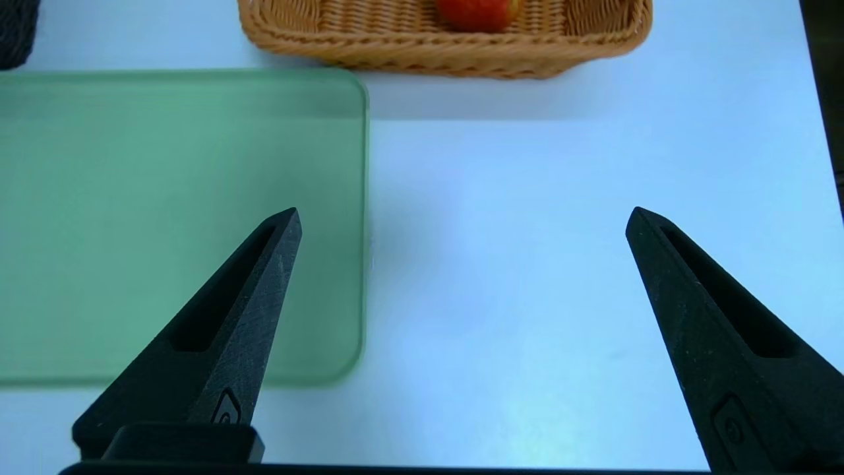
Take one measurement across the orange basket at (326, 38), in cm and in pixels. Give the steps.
True size ~ 27.8 cm
Opposite edges: (249, 39), (644, 39)
Apparent size = 644 - 249 = 395 px
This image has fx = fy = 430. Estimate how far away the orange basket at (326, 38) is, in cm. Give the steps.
Distance from the camera = focal length * true size / apparent size = 430 * 27.8 / 395 = 30.3 cm
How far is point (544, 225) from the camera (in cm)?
36.1
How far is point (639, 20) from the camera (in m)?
0.29
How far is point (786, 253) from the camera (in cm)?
35.6
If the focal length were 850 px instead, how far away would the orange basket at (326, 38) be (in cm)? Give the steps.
Distance from the camera = focal length * true size / apparent size = 850 * 27.8 / 395 = 59.8 cm
